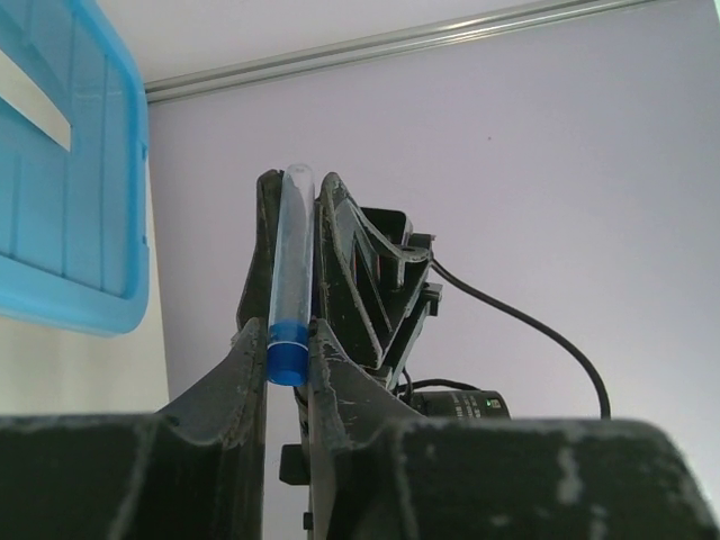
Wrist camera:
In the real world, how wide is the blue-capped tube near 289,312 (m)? 0.012
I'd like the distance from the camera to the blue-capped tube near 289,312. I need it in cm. 14.1
